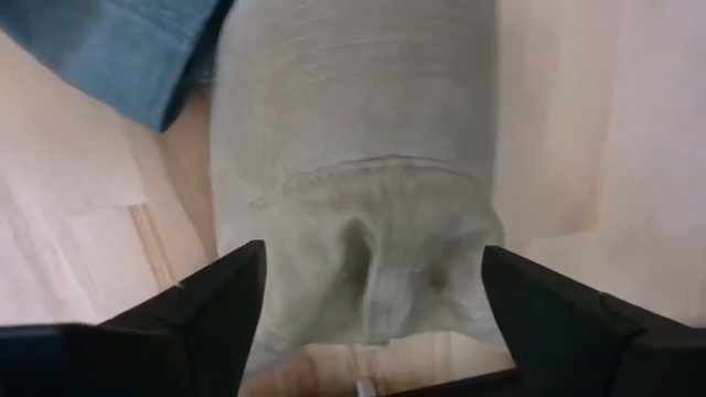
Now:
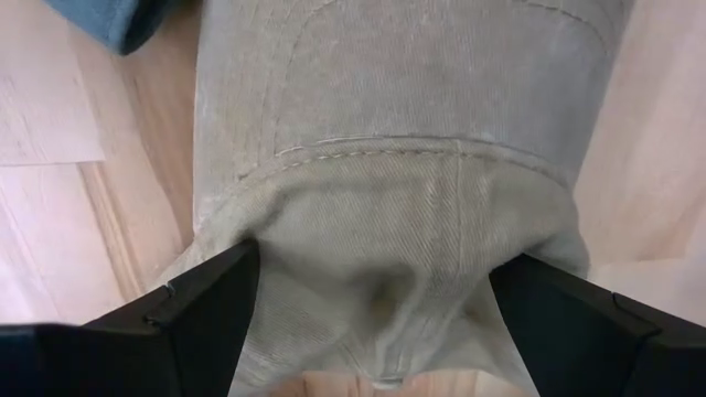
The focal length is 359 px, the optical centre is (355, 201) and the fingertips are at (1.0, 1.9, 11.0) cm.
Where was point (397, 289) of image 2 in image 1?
[366, 267]
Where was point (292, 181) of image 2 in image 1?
[287, 201]
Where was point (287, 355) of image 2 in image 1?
[291, 323]
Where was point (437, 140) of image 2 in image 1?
[377, 160]
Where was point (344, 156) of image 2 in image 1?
[319, 179]
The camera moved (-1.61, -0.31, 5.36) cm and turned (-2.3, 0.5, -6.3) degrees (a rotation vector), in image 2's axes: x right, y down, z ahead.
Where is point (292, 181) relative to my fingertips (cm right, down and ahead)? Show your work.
In image 1: (287, 201)
Lens distortion: small, but there's too little parallax to triangulate reliably
Depth by eye ≈ 9.9 cm
Right of the camera = (x - centre x) × depth / focal length = (292 - 355) × 9.9 / 359 = -1.7 cm
Down from the camera = (y - centre y) × depth / focal length = (181 - 201) × 9.9 / 359 = -0.6 cm
From the fingertips = (right, down, depth) - fingertips = (-1.7, -0.6, 9.9) - (1.0, 1.9, 11.0) = (-2.7, -2.5, -1.1) cm
If I closed now, would that point be between the fingertips? no
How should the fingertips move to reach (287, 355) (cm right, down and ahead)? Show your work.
In image 1: (291, 323)
Lens distortion: small
Without the rotation = (291, 323) rotated by (2.3, -0.5, 6.3) degrees = (276, 300)
Shift in y = 300 - 355 = -55 px
Pixels from centre = 300 - 201 = 99 px
Depth = (focal length × move down - pixels from centre × move ahead) / shift = (359 × (-0.31) - 99 × 5.36) / (-55) = (-111.29 - 530.64) / (-55) = -641.93 / (-55) = 11.7 cm
Right of the camera = (x - centre x) × depth / focal length = (287 - 355) × 11.7 / 359 = -2.2 cm
Down from the camera = (y - centre y) × depth / focal length = (355 - 201) × 11.7 / 359 = 5.0 cm
From the fingertips = (right, down, depth) - fingertips = (-2.2, 5.0, 11.7) - (1.0, 1.9, 11.0) = (-3.2, 3.1, 0.7) cm
If I closed now, would that point be between the fingertips? no
